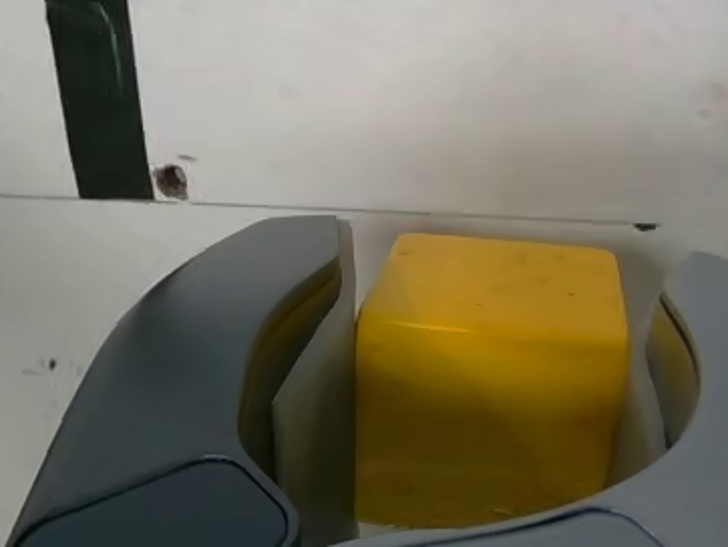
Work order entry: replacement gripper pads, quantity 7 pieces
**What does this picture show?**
A yellow block with rounded edges sits between the two dark gray fingers of a gripper, over a scuffed white surface with a dark strip at the upper left.

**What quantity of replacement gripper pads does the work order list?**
7 pieces

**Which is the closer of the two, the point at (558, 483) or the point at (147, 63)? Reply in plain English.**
The point at (558, 483) is closest.

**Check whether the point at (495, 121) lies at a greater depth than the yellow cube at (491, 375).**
Yes

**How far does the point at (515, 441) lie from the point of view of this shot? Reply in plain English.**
The depth is 0.116 meters.

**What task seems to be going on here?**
The gripper seems to be picking up or setting down a block.

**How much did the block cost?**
I can't tell the block's price from the photo.

